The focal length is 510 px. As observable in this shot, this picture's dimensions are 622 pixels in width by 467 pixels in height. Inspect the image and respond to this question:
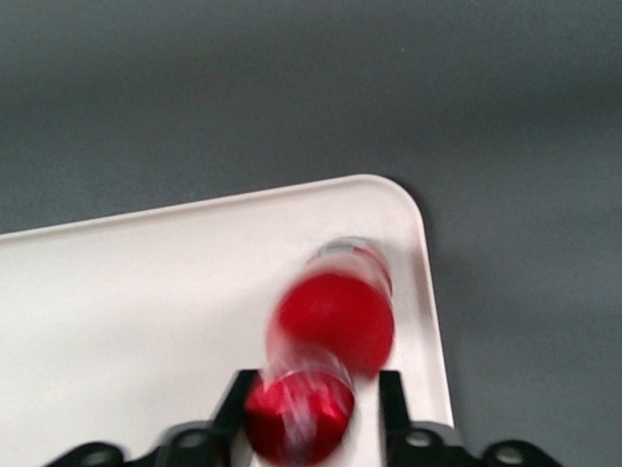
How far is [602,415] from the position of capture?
291 mm

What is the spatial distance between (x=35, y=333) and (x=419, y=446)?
0.303 m

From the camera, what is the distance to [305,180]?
307 millimetres

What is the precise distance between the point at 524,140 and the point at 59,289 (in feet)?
0.978

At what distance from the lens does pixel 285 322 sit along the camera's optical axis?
165mm

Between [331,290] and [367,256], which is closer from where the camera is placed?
[331,290]

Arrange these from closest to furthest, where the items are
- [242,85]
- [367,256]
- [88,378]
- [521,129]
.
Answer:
[367,256] → [521,129] → [242,85] → [88,378]

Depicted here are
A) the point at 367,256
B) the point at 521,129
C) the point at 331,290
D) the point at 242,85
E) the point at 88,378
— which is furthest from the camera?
the point at 88,378

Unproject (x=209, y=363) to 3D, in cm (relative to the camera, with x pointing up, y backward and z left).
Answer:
(-8.0, -31.9, 6.2)

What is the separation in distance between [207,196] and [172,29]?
0.340ft

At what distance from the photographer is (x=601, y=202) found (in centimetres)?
28.5

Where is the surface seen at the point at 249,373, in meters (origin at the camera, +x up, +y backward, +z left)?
(-0.040, -0.151, 0.018)

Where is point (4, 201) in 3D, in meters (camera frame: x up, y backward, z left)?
(0.020, -0.334, 0.193)

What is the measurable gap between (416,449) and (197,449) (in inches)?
1.84

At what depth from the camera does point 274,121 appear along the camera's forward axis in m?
0.308

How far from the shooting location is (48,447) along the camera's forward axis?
0.336 m

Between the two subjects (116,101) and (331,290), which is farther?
(116,101)

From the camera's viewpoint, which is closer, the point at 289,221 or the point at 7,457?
the point at 289,221

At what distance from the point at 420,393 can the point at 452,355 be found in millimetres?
29

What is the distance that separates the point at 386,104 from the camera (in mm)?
299

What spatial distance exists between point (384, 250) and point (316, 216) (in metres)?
0.045

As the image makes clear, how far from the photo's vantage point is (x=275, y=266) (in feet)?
1.020

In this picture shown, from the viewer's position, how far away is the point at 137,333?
0.325 meters
